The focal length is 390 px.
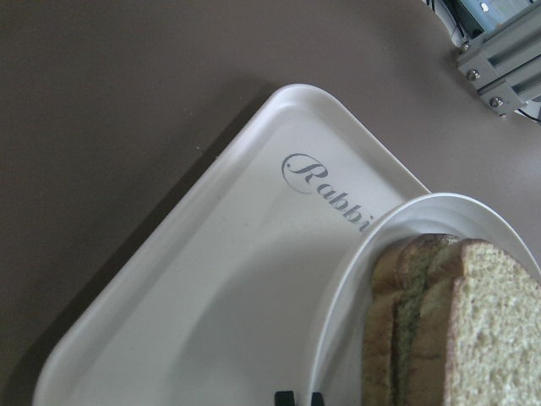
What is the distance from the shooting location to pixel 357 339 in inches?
7.23

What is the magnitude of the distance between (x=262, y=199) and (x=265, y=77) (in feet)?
0.259

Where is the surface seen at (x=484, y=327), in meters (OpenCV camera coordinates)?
(0.083, 0.047, 0.152)

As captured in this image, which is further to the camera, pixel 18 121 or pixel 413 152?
pixel 413 152

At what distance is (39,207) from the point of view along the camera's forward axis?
161 mm

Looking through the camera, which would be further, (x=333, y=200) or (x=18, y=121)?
(x=333, y=200)

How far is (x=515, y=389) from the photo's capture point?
0.489ft

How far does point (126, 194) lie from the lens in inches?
7.05

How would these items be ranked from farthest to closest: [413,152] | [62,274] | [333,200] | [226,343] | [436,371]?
1. [413,152]
2. [333,200]
3. [226,343]
4. [62,274]
5. [436,371]

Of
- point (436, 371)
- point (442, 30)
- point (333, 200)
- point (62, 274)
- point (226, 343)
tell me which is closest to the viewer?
point (436, 371)

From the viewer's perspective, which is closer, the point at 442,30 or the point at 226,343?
the point at 226,343

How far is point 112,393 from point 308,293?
0.102 m

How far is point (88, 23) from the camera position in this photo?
7.63 inches

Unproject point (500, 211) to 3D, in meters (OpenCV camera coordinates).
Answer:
(0.185, 0.005, 0.316)

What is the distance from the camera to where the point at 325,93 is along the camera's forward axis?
23.9 cm

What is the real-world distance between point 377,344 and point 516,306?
2.44 inches

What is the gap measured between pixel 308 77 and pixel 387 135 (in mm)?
70

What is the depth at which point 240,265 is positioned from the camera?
0.637ft

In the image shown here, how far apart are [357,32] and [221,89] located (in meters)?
0.135

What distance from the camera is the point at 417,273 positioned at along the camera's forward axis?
0.173 meters

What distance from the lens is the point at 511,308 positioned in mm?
165

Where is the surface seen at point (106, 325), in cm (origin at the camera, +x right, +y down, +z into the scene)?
(-6.5, 4.7, 15.4)

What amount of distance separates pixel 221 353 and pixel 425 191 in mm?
170
